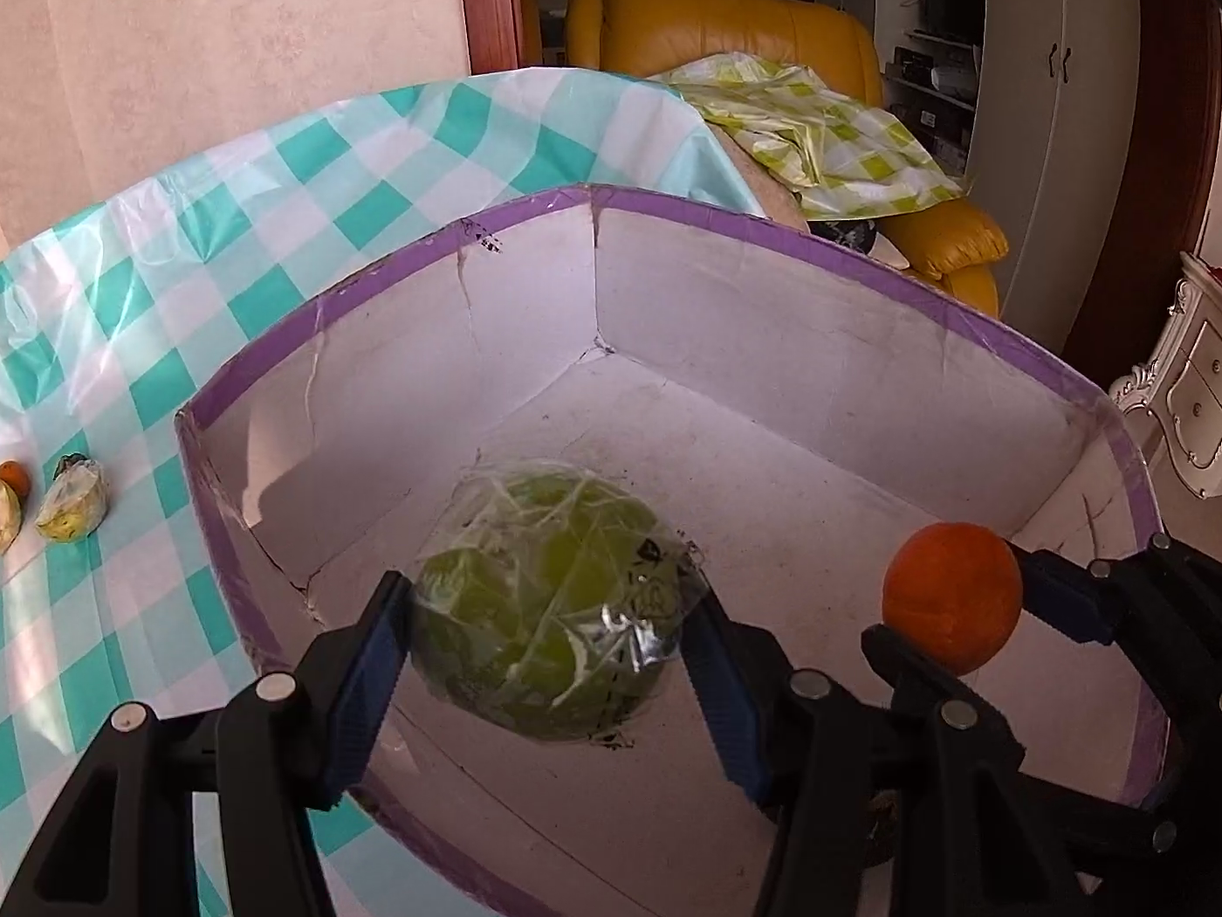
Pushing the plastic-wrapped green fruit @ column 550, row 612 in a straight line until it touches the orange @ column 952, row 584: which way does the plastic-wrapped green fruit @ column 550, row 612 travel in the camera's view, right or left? right
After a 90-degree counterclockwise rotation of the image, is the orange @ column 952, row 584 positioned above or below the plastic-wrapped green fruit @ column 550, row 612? above
